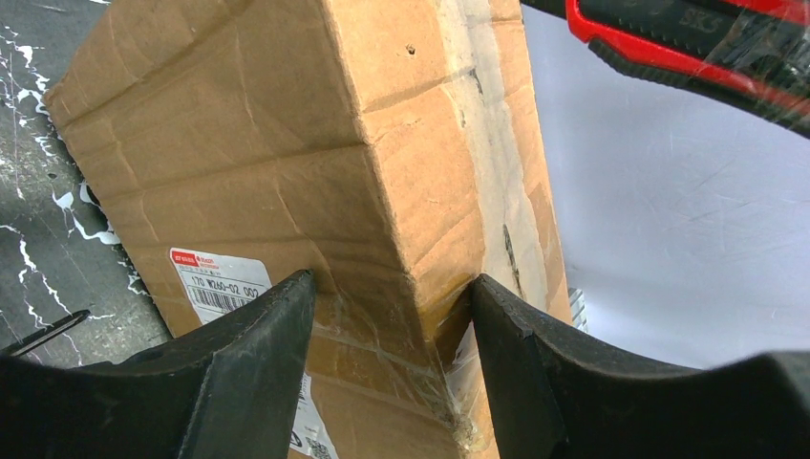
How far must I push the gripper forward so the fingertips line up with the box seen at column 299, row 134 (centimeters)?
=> 1.9
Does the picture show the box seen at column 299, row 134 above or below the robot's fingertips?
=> above
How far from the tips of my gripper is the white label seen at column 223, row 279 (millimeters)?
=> 89
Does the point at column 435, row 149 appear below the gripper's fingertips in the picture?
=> no
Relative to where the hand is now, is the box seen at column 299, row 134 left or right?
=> left
